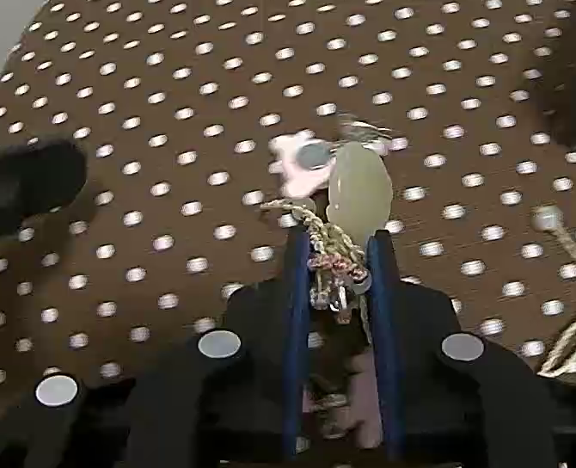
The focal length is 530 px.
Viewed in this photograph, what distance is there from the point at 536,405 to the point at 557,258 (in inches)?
2.89

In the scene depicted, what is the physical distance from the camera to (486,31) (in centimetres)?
16.1

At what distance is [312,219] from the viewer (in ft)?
0.44

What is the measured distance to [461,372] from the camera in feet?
0.25

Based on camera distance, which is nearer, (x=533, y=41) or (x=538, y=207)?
(x=538, y=207)

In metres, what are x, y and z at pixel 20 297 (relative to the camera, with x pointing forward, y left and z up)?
(0.136, 0.075, -0.021)

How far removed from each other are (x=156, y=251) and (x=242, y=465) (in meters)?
0.06

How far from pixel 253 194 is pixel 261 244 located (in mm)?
15

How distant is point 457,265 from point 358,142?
45 millimetres

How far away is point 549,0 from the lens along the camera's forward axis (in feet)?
0.54

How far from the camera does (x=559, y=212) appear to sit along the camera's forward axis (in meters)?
0.13

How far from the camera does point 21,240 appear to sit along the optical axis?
143 millimetres

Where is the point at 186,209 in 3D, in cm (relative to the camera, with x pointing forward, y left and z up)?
(14.5, 2.8, 0.6)

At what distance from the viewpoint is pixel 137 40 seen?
0.563 ft

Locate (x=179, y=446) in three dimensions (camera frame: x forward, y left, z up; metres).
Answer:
(0.064, 0.014, -0.028)

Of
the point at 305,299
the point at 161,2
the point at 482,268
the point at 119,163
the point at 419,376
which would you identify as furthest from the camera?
the point at 161,2

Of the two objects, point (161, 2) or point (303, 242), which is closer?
point (303, 242)

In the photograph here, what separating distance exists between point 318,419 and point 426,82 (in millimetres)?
103

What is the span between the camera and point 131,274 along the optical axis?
5.42 inches

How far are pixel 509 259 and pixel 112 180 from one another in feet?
0.37

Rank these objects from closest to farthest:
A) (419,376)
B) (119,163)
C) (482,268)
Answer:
1. (419,376)
2. (482,268)
3. (119,163)

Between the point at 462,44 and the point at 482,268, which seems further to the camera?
the point at 462,44

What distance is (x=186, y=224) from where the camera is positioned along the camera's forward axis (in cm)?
14.2
